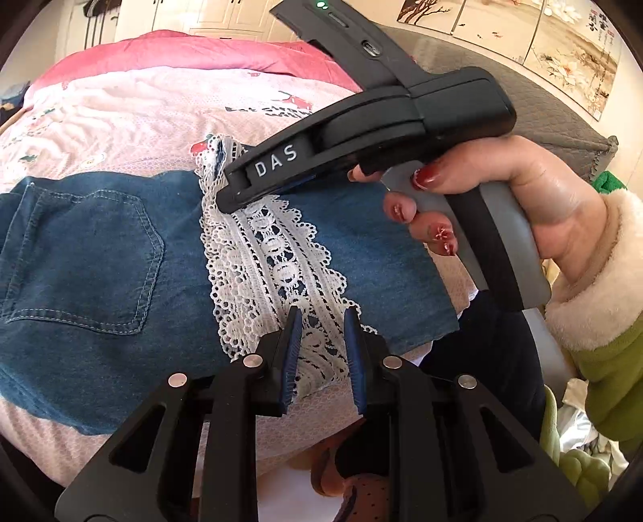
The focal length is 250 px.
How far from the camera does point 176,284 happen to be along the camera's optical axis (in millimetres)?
119

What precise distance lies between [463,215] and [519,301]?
0.193 feet

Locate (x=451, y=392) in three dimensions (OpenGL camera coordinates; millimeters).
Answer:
(44, -46, -66)

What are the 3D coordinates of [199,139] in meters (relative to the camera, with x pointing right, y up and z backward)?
(-0.145, 0.140, -0.247)

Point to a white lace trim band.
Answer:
[273,273]

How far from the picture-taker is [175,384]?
2.54 inches

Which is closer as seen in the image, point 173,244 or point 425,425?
point 425,425

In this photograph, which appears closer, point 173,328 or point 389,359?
point 389,359

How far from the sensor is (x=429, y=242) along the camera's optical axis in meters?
0.119

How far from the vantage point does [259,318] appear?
11.8cm

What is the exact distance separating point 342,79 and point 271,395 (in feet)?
3.239

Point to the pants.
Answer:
[101, 257]

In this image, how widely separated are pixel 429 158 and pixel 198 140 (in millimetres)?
264

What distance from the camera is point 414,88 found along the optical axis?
0.065m

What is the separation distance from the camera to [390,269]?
0.583 feet

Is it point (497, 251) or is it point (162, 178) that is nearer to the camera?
point (497, 251)

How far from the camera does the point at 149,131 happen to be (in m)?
0.236

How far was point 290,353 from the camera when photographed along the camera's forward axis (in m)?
0.091

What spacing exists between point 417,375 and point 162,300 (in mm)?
123
